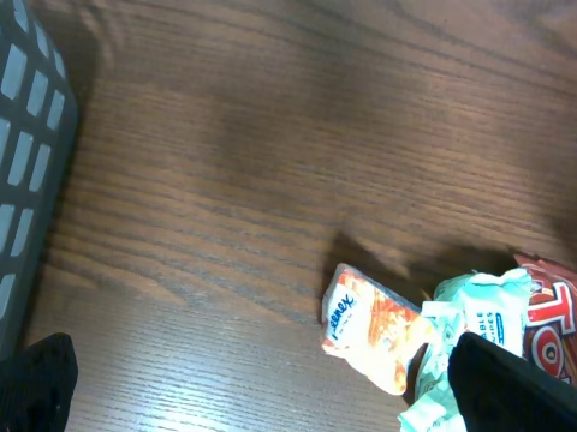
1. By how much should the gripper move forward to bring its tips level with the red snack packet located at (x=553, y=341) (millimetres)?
To be level with the red snack packet located at (x=553, y=341), the gripper must still advance 109 millimeters.
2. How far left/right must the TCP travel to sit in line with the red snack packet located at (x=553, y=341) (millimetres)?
The lateral offset of the red snack packet located at (x=553, y=341) from the gripper fingertips is 180 millimeters to the right.
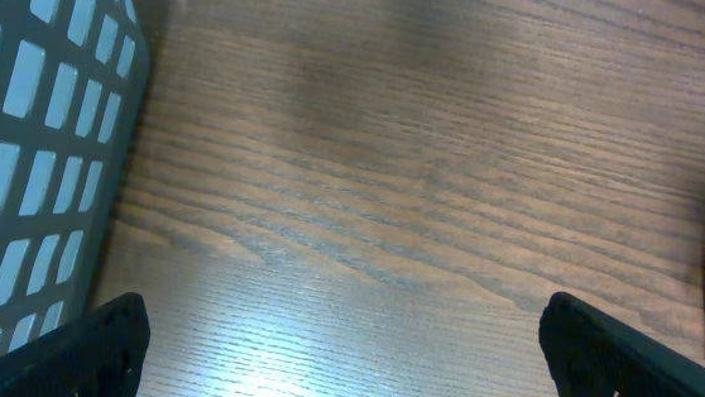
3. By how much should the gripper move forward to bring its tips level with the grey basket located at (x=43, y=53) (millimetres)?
To be level with the grey basket located at (x=43, y=53), the gripper must still advance 82 millimeters.
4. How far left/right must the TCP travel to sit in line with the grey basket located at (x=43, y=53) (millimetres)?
The lateral offset of the grey basket located at (x=43, y=53) from the gripper fingertips is 109 millimeters to the left.
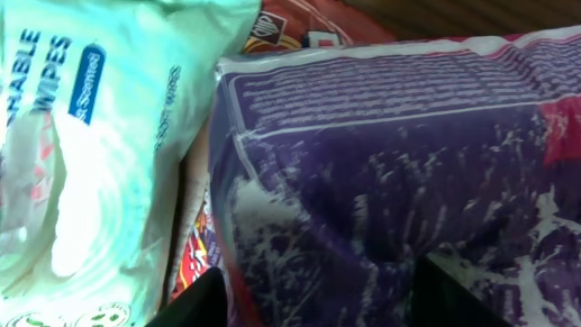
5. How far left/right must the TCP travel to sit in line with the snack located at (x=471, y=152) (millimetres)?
The lateral offset of the snack located at (x=471, y=152) from the gripper fingertips is 32 millimeters to the right.
